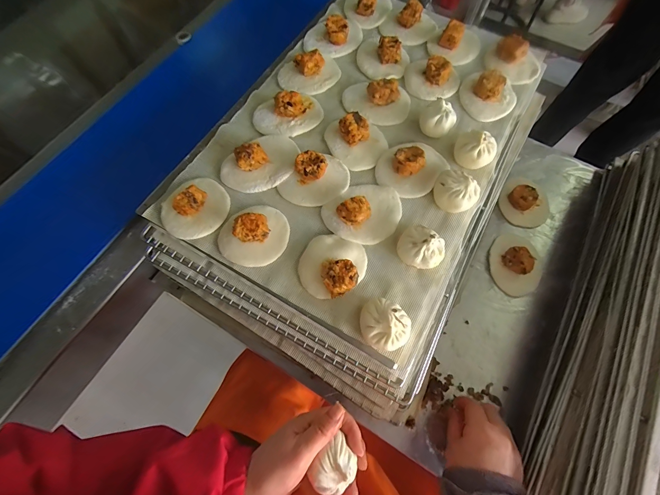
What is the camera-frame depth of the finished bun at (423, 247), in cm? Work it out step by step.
Edges: (396, 248), (445, 248)
True span across the line of sight ≈ 6.2 cm
Apparent span = 445 − 396 = 49 px
Focal length ≈ 300 px
Distance from the camera = focal length × true span ÷ apparent span = 300 × 6.2 ÷ 49 = 38.0 cm
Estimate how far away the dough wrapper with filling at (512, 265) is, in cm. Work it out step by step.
Edges: (514, 234), (514, 297)
True span across the line of sight ≈ 10.3 cm
Apparent span = 297 − 234 = 63 px
Distance from the camera = focal length × true span ÷ apparent span = 300 × 10.3 ÷ 63 = 49.0 cm
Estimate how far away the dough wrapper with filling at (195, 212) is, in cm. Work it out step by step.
Edges: (160, 208), (230, 208)
True span across the line of sight ≈ 9.2 cm
Apparent span = 230 − 160 = 70 px
Distance from the camera = focal length × true span ÷ apparent span = 300 × 9.2 ÷ 70 = 39.4 cm
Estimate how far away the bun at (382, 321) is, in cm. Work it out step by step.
Edges: (384, 298), (384, 351)
True span across the line of sight ≈ 6.0 cm
Apparent span = 351 − 298 = 53 px
Distance from the camera = focal length × true span ÷ apparent span = 300 × 6.0 ÷ 53 = 34.0 cm
